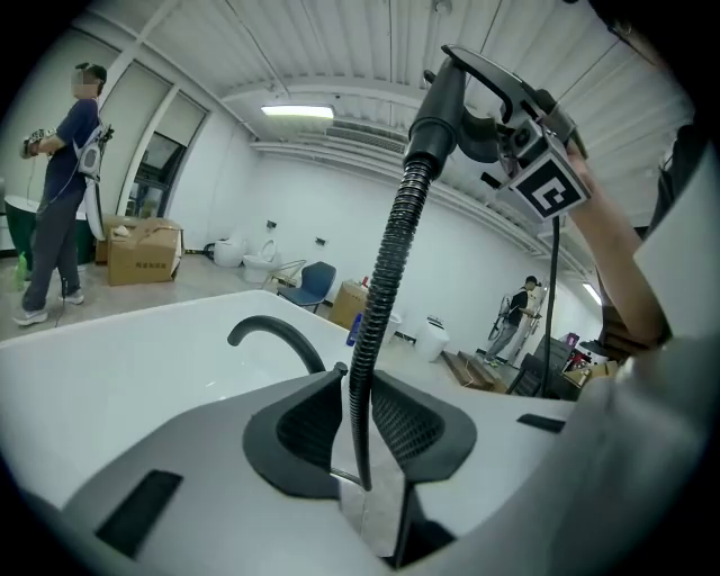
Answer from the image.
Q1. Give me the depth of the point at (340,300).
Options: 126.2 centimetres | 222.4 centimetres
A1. 222.4 centimetres

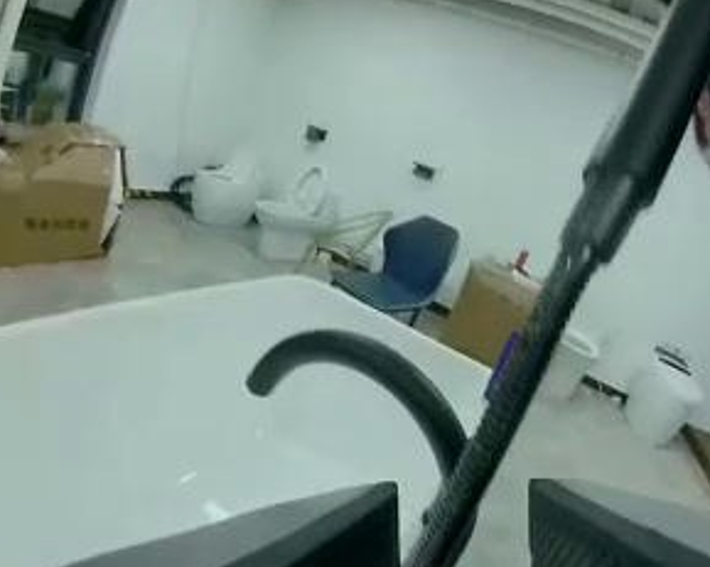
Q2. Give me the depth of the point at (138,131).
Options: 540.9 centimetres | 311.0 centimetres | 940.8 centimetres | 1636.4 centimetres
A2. 311.0 centimetres

